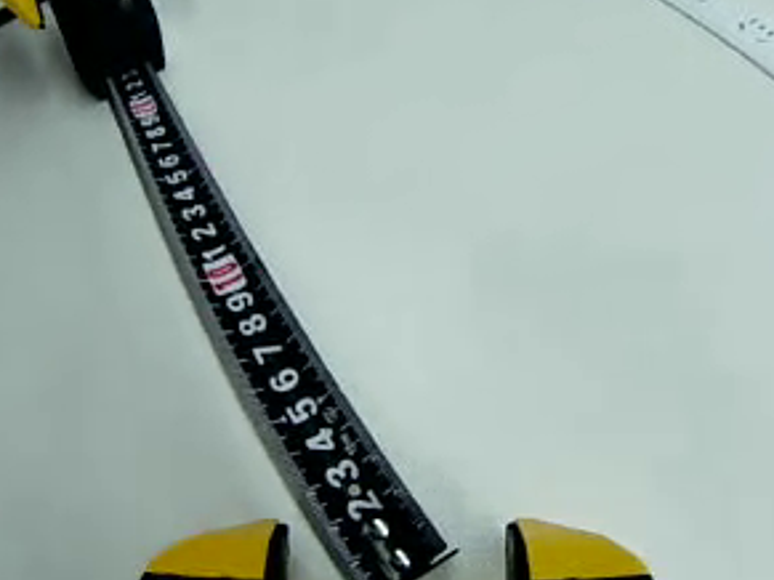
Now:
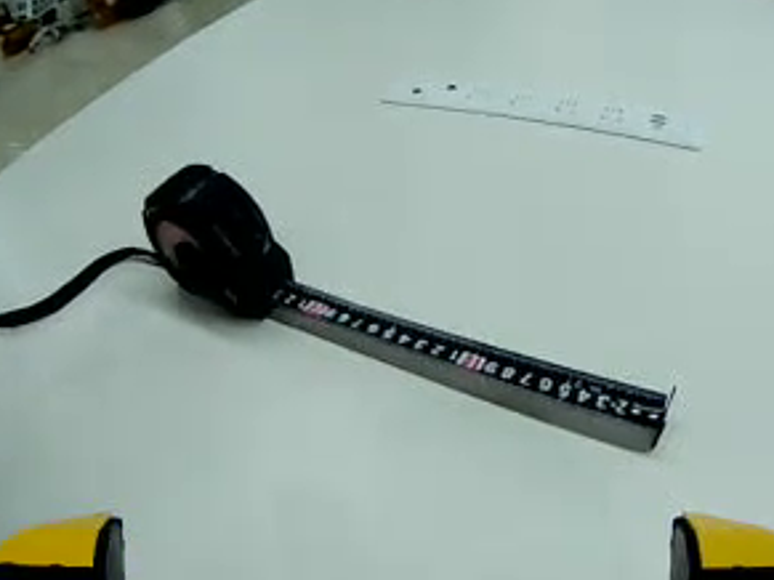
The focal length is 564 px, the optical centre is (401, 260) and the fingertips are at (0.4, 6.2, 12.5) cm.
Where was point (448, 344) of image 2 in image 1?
[221, 231]
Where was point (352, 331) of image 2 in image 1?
[146, 151]
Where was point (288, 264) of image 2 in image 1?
[155, 39]
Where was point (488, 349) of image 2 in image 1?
[256, 267]
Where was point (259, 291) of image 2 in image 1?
[99, 62]
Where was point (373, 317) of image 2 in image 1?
[181, 150]
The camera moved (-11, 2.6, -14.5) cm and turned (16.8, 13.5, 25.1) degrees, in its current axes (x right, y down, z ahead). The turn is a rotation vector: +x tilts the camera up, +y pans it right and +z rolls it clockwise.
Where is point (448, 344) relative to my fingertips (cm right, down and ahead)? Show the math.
Match in image 1: (221, 231)
Lens distortion: small
With the camera's turn undone = (221, 231) rotated by (-16.8, -13.5, -25.1) degrees = (94, 528)
Parallax in x = 94 − 448 = -354 px
Pixels from centre = 94 − 401 = -307 px
Depth = (focal length × move right − pixels from centre × move ahead) ÷ parallax = (564 × (-11) − (-307) × (-14.5)) ÷ (-354) = (-6204 − 4451.5) ÷ (-354) = -10655.5 ÷ (-354) = 30.1 cm
Right of the camera = (x − centre x) × depth ÷ focal length = (448 − 401) × 30.1 ÷ 564 = 2.5 cm
Down from the camera = (y − centre y) × depth ÷ focal length = (344 − 260) × 30.1 ÷ 564 = 4.5 cm
From the fingertips = (right, down, depth) − fingertips = (2.5, 4.5, 30.1) − (0.4, 6.2, 12.5) = (2.1, -1.7, 17.6) cm
If I closed now, would that point be between the fingertips? no
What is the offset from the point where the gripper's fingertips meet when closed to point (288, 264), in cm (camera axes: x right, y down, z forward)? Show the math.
Match in image 1: (155, 39)
Lens distortion: too large to triangulate
Depth by eye ≈ 34.6 cm
Right of the camera = (x − centre x) × depth ÷ focal length = (288 − 401) × 34.6 ÷ 564 = -6.9 cm
Down from the camera = (y − centre y) × depth ÷ focal length = (264 − 260) × 34.6 ÷ 564 = 0.2 cm
From the fingertips = (right, down, depth) − fingertips = (-6.9, 0.2, 34.6) − (0.4, 6.2, 12.5) = (-7.3, -6.0, 22.1) cm
If I closed now, would that point be between the fingertips? no
